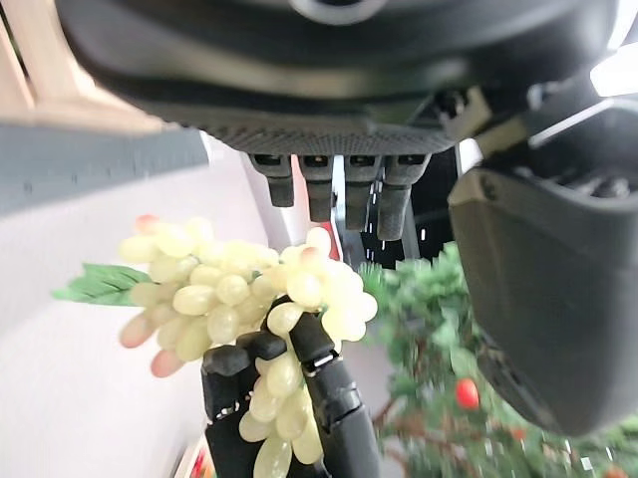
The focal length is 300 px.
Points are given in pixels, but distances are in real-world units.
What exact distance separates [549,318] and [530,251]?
0.02 m

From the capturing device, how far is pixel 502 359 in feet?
0.29

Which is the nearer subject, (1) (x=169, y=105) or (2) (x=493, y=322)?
(1) (x=169, y=105)

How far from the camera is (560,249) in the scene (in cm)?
6.0

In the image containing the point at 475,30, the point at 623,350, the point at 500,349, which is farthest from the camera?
the point at 500,349

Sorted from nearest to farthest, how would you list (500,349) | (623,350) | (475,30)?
(475,30)
(623,350)
(500,349)

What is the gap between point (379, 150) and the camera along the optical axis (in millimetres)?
78

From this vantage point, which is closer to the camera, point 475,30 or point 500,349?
point 475,30

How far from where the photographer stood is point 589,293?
62mm

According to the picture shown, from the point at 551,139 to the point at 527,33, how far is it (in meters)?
0.02

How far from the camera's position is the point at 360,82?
2.00 inches

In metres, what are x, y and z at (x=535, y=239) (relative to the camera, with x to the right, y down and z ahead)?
(0.042, -0.002, 0.063)

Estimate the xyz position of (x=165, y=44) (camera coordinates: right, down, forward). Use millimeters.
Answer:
(-26, -32, 48)

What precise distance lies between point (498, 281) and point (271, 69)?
6.9 cm

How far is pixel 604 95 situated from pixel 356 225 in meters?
0.12

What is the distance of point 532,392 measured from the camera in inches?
3.29

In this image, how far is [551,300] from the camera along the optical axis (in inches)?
2.67

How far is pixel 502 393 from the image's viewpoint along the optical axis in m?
0.10

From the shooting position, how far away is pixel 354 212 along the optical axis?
6.37 inches

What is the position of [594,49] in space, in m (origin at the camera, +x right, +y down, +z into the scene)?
(0.039, -0.030, 0.045)
